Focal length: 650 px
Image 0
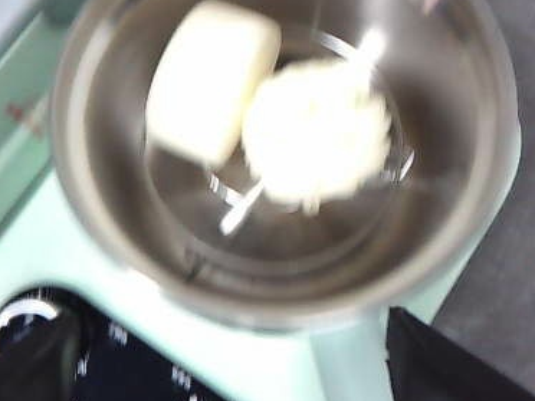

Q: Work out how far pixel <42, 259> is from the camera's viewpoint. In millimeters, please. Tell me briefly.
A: Along the camera's viewing axis, pixel <42, 259> is 293 millimeters out.
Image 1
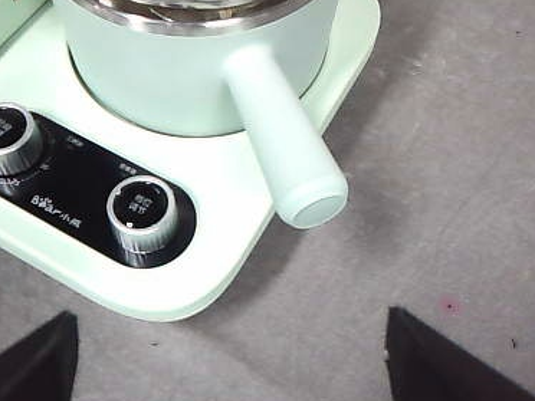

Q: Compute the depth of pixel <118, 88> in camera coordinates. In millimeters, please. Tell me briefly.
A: Pixel <118, 88> has a depth from the camera of 323 millimeters.
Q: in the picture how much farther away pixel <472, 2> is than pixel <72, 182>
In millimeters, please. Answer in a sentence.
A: Pixel <472, 2> is more remote from the camera than pixel <72, 182> by 158 millimeters.
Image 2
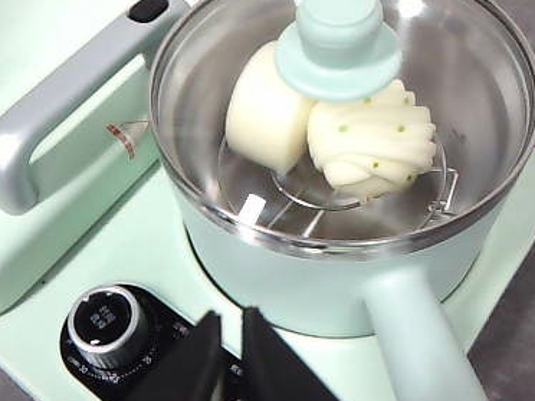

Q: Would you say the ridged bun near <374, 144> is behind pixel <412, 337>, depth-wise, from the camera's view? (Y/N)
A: Y
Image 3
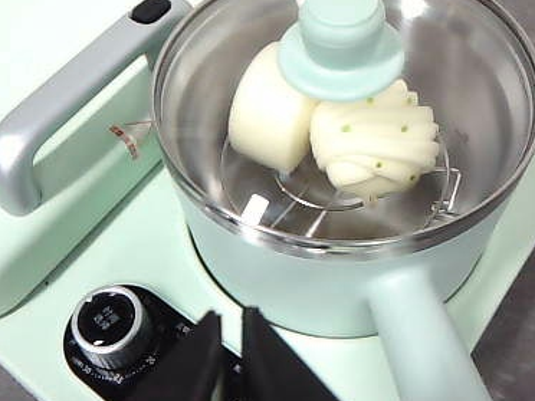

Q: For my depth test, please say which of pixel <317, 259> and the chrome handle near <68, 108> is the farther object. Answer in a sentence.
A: In terms of distance to the camera, between pixel <317, 259> and the chrome handle near <68, 108> the larger belongs to the chrome handle near <68, 108>.
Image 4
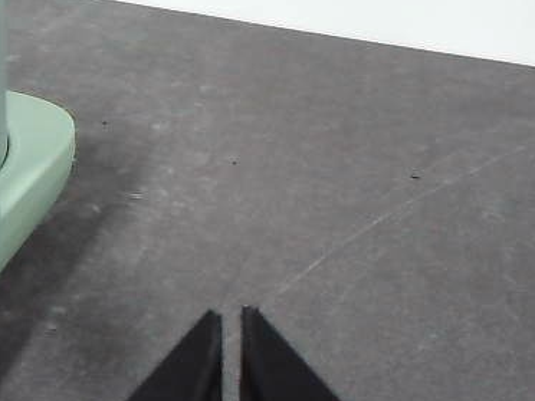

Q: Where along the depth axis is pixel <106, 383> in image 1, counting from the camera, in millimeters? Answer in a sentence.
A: Looking through the camera, pixel <106, 383> in image 1 is about 339 millimeters away.
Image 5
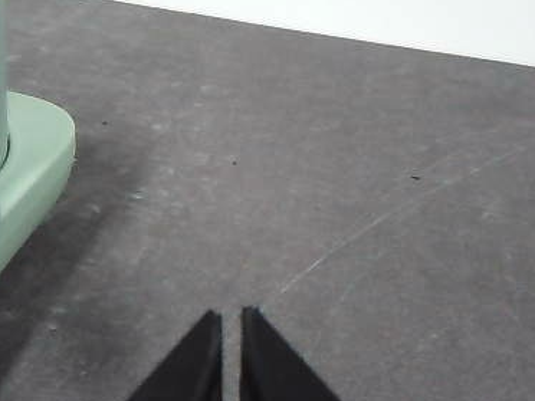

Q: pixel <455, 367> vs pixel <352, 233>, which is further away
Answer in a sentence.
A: Ranking pixel <455, 367> and pixel <352, 233> by depth, the farther comes out as pixel <352, 233>.
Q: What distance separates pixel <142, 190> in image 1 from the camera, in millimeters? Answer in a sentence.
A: Looking through the camera, pixel <142, 190> in image 1 is about 309 millimeters away.
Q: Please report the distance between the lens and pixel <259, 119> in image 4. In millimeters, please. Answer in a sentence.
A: Pixel <259, 119> in image 4 appears at a camera distance of 509 millimeters.
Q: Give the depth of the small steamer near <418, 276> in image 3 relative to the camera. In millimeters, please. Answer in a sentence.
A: The picture puts the small steamer near <418, 276> in image 3 at a depth of 247 millimeters.
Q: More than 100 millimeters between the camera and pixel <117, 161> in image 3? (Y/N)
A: Y
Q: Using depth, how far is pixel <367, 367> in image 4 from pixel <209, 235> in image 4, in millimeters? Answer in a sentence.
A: The distance of pixel <367, 367> in image 4 from pixel <209, 235> in image 4 is about 117 millimeters.
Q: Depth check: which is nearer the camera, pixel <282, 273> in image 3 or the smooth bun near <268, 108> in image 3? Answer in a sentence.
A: When pixel <282, 273> in image 3 and the smooth bun near <268, 108> in image 3 are compared by distance to the camera, the closer is pixel <282, 273> in image 3.
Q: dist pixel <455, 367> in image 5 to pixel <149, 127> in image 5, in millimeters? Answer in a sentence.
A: A straight line from pixel <455, 367> in image 5 to pixel <149, 127> in image 5 would be 271 millimeters long.
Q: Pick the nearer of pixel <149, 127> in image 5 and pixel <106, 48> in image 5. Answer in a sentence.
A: For pixel <149, 127> in image 5 versus pixel <106, 48> in image 5, closer to the camera is pixel <149, 127> in image 5.
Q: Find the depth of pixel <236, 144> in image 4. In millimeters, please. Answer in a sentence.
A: Pixel <236, 144> in image 4 lies at roughly 468 millimeters from the camera.
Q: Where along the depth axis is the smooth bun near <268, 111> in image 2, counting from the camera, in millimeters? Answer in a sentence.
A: Measured from the camera, the smooth bun near <268, 111> in image 2 is 291 millimeters away.
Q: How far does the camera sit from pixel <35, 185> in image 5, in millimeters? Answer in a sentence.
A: The distance from the camera to pixel <35, 185> in image 5 is 294 millimeters.
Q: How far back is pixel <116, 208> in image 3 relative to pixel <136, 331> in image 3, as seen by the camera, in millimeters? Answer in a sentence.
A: The offset in depth of pixel <116, 208> in image 3 relative to pixel <136, 331> in image 3 is 58 millimeters.
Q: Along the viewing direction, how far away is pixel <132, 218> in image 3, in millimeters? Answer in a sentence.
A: Looking through the camera, pixel <132, 218> in image 3 is about 342 millimeters away.
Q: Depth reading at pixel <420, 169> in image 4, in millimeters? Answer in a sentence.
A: Relative to the camera, pixel <420, 169> in image 4 sits at a depth of 478 millimeters.
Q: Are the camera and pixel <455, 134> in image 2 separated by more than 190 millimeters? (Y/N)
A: Y
